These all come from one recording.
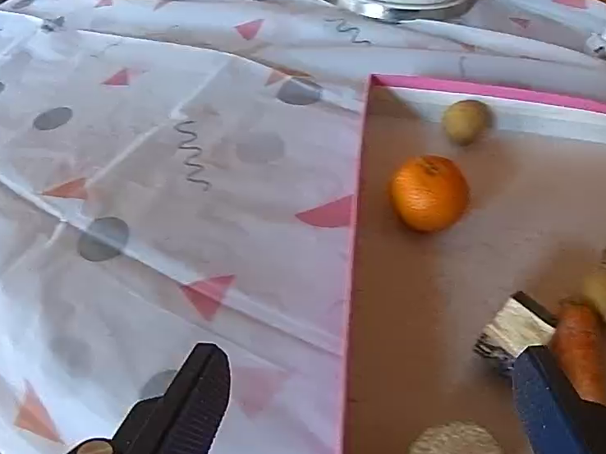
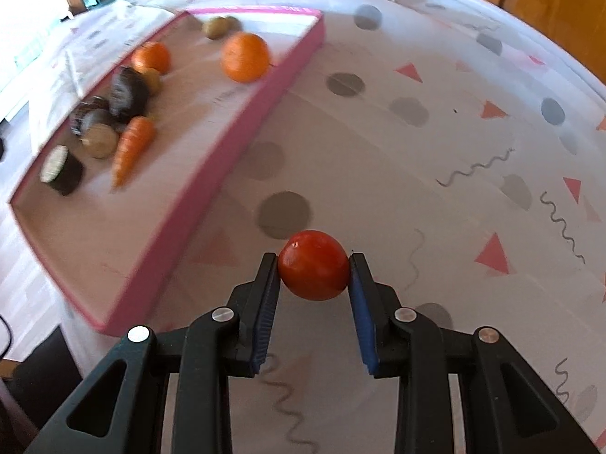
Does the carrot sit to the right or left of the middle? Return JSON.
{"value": "left"}
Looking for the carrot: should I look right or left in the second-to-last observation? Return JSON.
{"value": "right"}
